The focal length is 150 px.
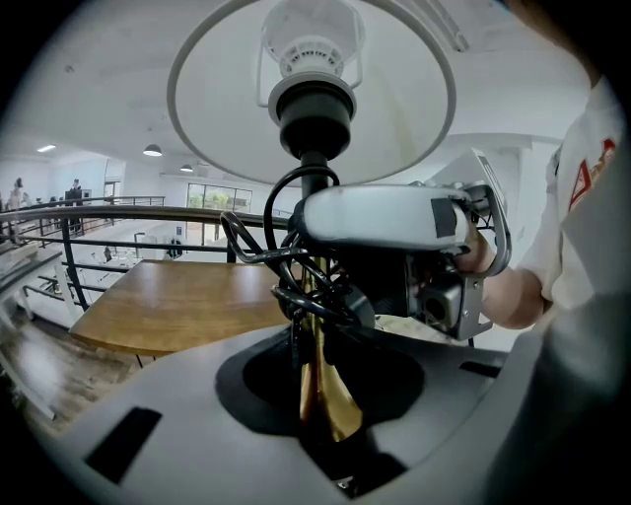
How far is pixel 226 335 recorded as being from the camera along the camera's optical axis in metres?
0.34

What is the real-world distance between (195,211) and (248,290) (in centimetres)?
55.6

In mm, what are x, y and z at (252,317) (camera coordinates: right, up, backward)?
(-207, -212, -444)

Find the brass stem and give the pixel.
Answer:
(322,380)

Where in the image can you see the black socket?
(314,104)

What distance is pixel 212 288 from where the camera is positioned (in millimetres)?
527

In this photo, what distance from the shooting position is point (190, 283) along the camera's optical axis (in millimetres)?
508

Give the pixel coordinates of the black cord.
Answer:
[287,265]

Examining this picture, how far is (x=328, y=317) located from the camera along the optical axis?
0.09m

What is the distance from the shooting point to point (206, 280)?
1.860 ft

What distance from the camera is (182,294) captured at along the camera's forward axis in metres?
0.43

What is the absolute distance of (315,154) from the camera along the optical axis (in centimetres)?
10.0

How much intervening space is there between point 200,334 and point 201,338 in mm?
15

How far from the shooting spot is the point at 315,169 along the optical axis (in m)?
0.09

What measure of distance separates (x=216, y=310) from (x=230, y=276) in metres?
0.26

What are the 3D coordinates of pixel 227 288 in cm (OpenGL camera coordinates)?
(-37.0, -15.0, -55.7)
